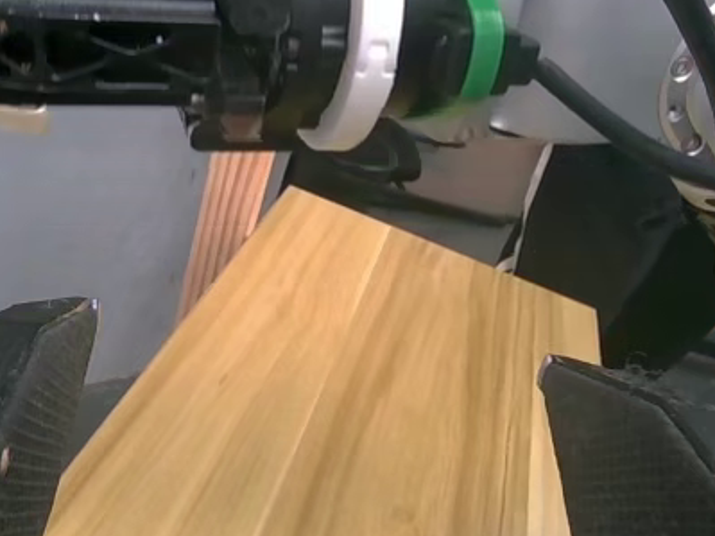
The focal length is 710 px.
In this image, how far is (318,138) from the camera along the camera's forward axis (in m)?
0.179

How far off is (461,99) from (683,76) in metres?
0.066

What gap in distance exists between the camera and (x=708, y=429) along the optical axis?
0.256 feet

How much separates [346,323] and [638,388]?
0.406 m

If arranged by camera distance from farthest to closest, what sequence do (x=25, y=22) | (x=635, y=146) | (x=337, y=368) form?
1. (x=337, y=368)
2. (x=635, y=146)
3. (x=25, y=22)

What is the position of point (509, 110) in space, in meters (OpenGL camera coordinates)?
(0.041, 0.043, -0.202)

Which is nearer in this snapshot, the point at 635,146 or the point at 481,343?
the point at 635,146

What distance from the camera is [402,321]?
0.502 metres

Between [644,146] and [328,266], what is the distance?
369 millimetres

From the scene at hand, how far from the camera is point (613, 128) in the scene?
0.190m

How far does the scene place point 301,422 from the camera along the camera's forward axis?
1.320ft

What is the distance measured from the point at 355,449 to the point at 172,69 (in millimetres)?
289

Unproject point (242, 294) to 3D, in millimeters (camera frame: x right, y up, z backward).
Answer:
(-81, -19, -492)

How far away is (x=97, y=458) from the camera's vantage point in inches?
13.51

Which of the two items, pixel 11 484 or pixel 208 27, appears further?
pixel 208 27

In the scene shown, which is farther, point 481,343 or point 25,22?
point 481,343

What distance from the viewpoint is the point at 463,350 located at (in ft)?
1.591

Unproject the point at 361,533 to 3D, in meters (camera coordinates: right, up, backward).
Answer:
(0.002, -0.132, -0.346)

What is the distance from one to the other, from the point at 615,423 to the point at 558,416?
1.8 centimetres

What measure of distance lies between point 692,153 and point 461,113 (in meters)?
0.069

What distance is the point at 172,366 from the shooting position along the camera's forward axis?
16.25 inches

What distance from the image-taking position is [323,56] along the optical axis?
16.1 cm

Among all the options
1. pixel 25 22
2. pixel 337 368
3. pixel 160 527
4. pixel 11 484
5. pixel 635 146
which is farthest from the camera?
pixel 337 368
